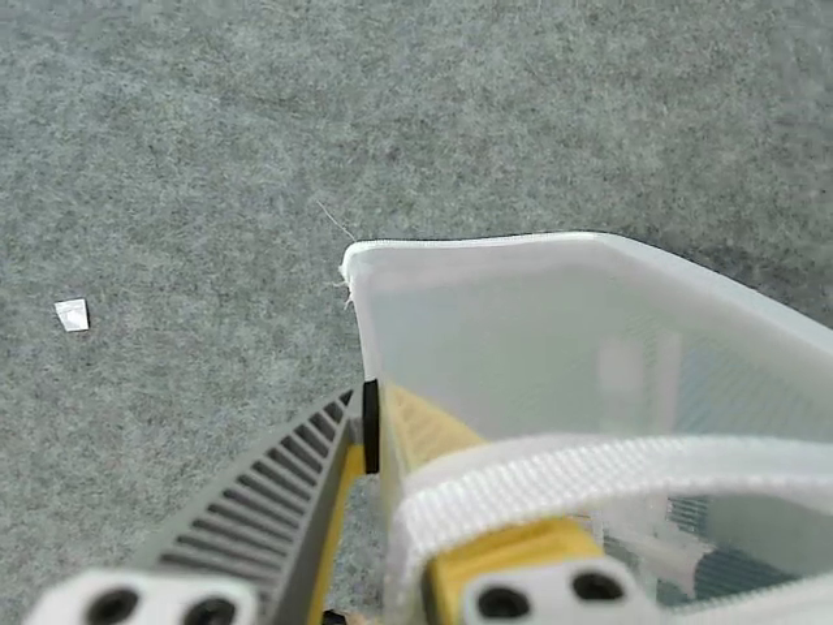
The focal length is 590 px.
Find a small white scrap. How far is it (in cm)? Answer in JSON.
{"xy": [72, 314], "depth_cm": 26.7}
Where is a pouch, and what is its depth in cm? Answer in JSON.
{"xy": [521, 339], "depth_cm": 20.6}
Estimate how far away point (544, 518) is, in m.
0.073
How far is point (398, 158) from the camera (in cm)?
26.8
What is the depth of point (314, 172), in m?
0.267
